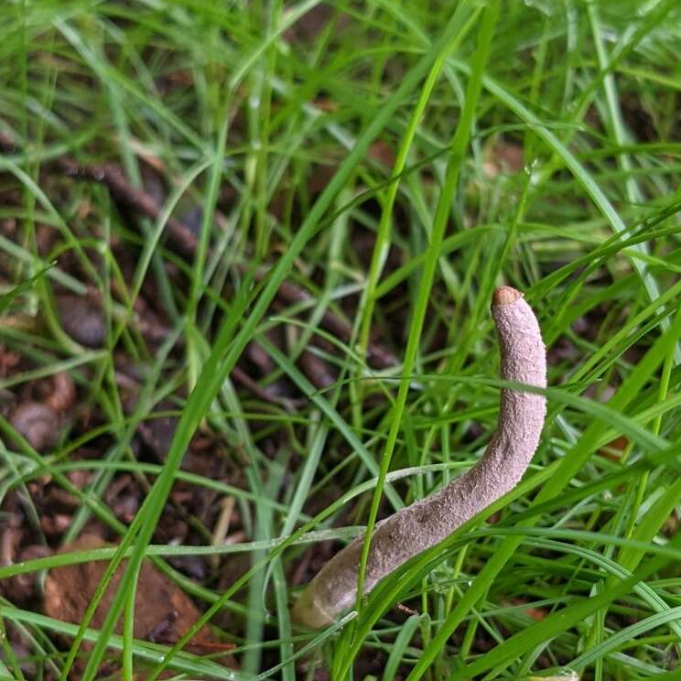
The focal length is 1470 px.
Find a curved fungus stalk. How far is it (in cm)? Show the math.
Location: (452, 494)
Edges: (324, 625), (542, 340)
Apparent size = sqrt((542 - 324)**2 + (625 - 340)**2) = 359 px
True size ~ 6.1 cm
Depth = focal length * true size / apparent size = 1470 * 6.1 / 359 = 25.0 cm
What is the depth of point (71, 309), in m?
0.369
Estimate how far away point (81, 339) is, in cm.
36.5
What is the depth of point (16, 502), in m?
0.340
